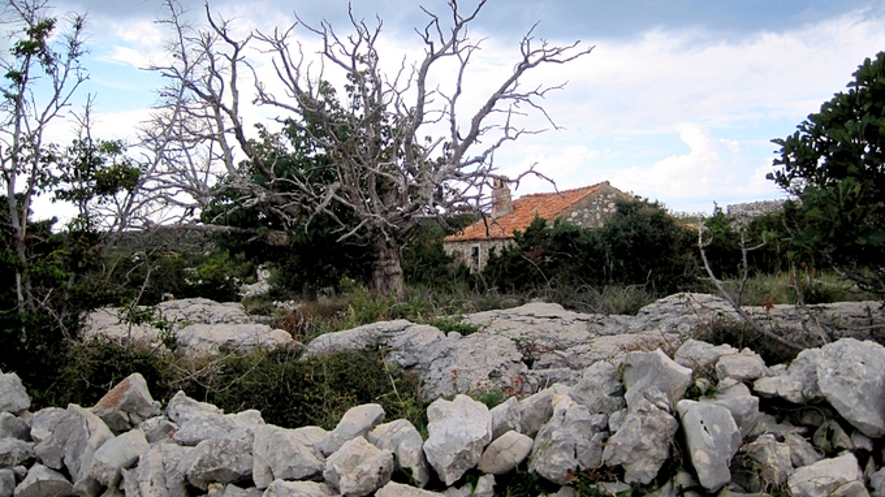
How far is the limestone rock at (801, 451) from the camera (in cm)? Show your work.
Opposite edges: (792, 432), (804, 465)
True span ≈ 20.6 cm
Span in the image = √((804 − 792)² + (465 − 432)²) = 35 px
Focal length ≈ 740 px
Distance from the camera = focal length × true span ÷ span in the image = 740 × 20.6 ÷ 35 = 435.5 cm
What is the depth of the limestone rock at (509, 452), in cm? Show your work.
Opposite edges: (524, 434), (484, 473)
True span ≈ 33.9 cm
Span in the image = √((524 − 484)² + (473 − 434)²) = 56 px
Distance from the camera = focal length × true span ÷ span in the image = 740 × 33.9 ÷ 56 = 448.0 cm
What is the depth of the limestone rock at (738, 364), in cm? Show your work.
Opposite edges: (716, 375), (763, 359)
True span ≈ 30.8 cm
Span in the image = √((763 − 716)² + (375 − 359)²) = 50 px
Distance from the camera = focal length × true span ÷ span in the image = 740 × 30.8 ÷ 50 = 455.8 cm
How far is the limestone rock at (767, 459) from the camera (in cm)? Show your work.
Opposite edges: (757, 437), (786, 479)
True span ≈ 29.0 cm
Span in the image = √((786 − 757)² + (479 − 437)²) = 51 px
Distance from the camera = focal length × true span ÷ span in the image = 740 × 29.0 ÷ 51 = 420.8 cm
